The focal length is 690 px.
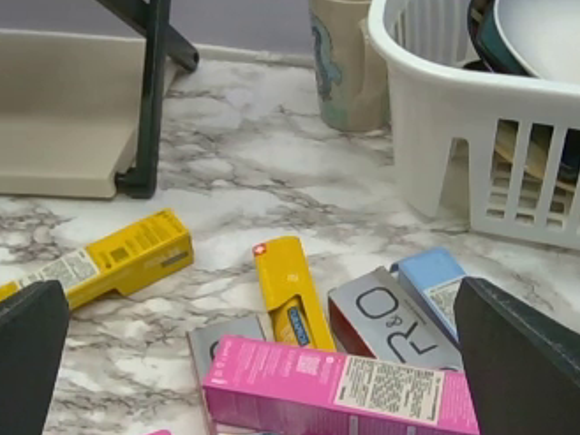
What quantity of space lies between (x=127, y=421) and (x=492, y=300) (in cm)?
37.5

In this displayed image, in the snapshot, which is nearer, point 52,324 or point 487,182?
point 52,324

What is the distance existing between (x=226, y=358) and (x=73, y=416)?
0.438 feet

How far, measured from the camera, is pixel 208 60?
31.34 inches

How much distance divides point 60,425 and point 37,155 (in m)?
0.27

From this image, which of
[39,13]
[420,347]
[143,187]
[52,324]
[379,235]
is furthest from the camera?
[39,13]

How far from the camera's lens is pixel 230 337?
40.5 centimetres

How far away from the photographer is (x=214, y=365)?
0.39 metres

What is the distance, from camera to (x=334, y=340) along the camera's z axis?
471 millimetres

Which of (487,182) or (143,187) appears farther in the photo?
(143,187)

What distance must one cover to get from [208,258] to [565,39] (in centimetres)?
34.3

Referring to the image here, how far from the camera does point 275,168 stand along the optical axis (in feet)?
2.10

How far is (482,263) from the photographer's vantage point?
1.761ft

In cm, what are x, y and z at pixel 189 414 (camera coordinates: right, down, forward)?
(-6.5, 12.8, 45.2)

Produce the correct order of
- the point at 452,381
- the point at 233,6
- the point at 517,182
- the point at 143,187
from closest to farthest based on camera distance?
the point at 452,381 < the point at 517,182 < the point at 143,187 < the point at 233,6

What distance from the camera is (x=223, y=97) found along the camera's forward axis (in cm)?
73.2

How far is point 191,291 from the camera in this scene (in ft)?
1.74

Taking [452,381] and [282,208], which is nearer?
[452,381]

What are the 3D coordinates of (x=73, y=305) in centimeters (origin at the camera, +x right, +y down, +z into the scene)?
(-15.8, 6.4, 50.3)

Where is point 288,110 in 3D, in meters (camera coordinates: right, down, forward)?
(-0.002, -0.110, 0.708)

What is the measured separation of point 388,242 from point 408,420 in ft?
0.71

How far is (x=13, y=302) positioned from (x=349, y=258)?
0.43 m

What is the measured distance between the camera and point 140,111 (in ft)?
2.00
